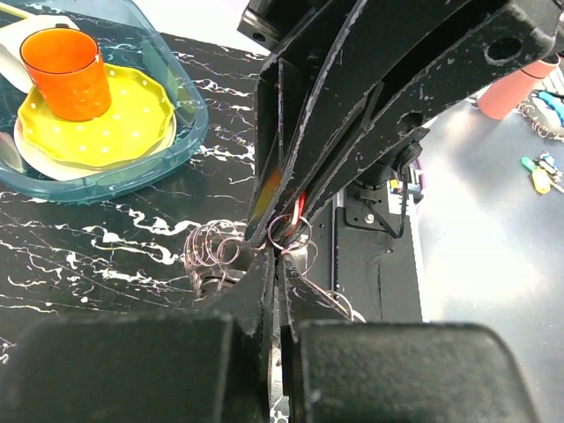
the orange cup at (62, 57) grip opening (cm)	8.5
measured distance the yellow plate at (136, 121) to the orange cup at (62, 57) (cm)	11.7
